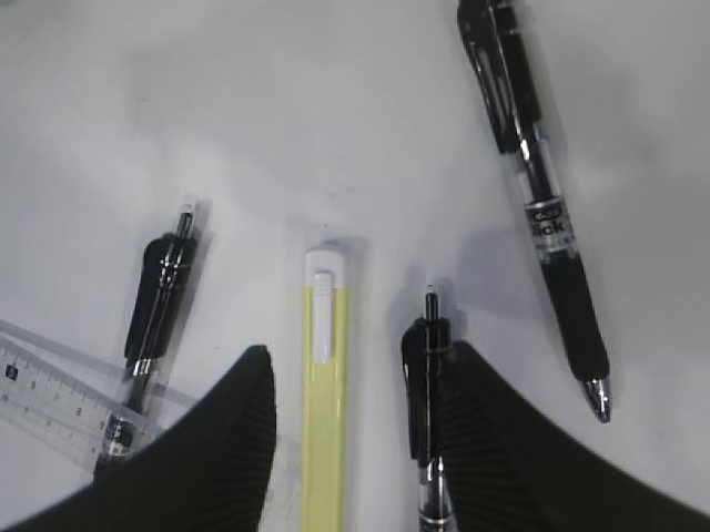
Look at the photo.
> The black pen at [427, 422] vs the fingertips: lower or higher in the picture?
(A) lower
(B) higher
A
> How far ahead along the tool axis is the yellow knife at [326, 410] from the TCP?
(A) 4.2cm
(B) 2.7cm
A
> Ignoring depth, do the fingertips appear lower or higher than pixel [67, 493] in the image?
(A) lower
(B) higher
B
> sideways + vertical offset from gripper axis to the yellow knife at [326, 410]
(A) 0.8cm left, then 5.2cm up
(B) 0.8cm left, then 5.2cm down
B
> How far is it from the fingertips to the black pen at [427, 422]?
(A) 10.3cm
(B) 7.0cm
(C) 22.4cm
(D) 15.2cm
B
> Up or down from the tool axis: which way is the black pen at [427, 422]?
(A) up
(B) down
B
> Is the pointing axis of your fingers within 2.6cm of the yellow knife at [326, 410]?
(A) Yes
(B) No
B
